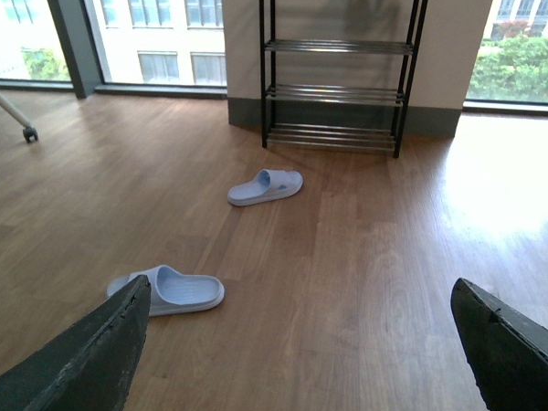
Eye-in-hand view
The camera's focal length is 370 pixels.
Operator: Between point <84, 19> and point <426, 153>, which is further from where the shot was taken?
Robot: point <84, 19>
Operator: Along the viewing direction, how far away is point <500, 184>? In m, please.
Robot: 1.17
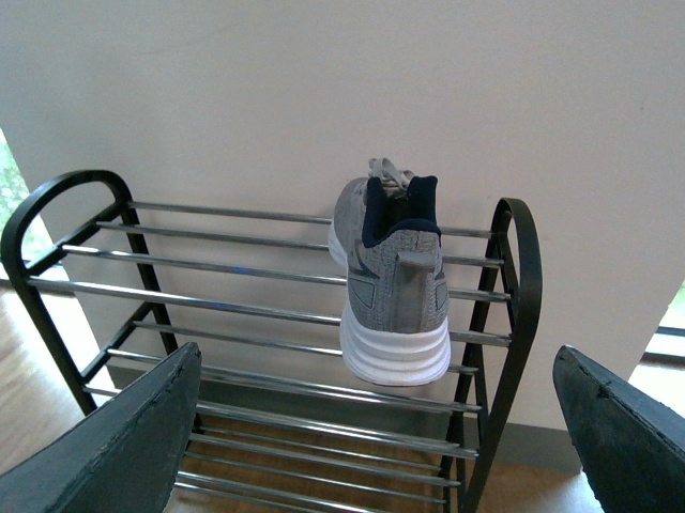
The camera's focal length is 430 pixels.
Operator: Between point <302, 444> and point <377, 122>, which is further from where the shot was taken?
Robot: point <302, 444>
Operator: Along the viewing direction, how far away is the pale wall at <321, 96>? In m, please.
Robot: 0.49
